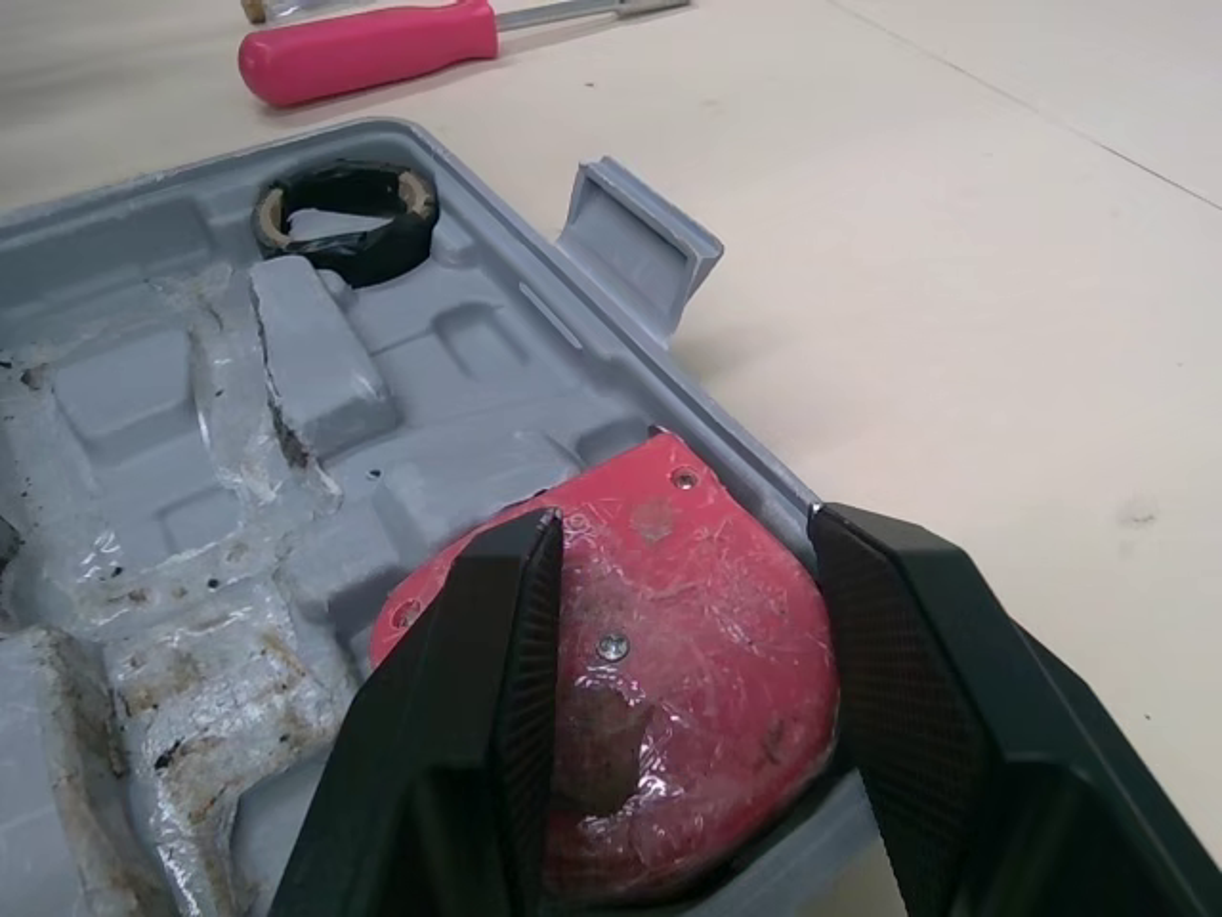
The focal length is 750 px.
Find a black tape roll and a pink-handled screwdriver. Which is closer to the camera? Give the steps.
Black tape roll: pixel (363, 190), depth ≈ 19.3 cm
Pink-handled screwdriver: pixel (308, 62), depth ≈ 24.8 cm
Comparison: 19.3 < 24.8
Closer: black tape roll
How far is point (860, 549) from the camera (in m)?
0.079
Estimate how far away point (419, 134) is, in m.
0.195
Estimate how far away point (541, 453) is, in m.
0.129
